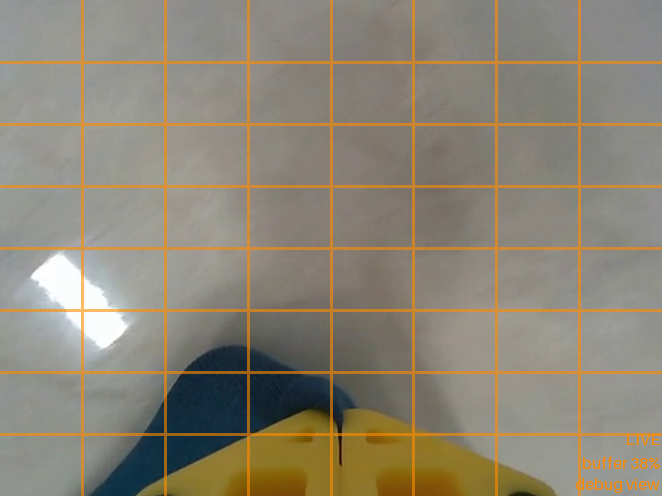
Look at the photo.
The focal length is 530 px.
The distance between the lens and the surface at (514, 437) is 122mm.
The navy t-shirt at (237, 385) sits 112mm from the camera.
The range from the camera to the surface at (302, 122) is 102mm.
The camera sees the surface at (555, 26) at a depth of 96mm.
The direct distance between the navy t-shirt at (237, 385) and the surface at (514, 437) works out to 65mm.
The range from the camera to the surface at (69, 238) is 109mm.
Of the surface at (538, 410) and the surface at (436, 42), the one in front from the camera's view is the surface at (436, 42).
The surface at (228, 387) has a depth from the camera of 113mm.
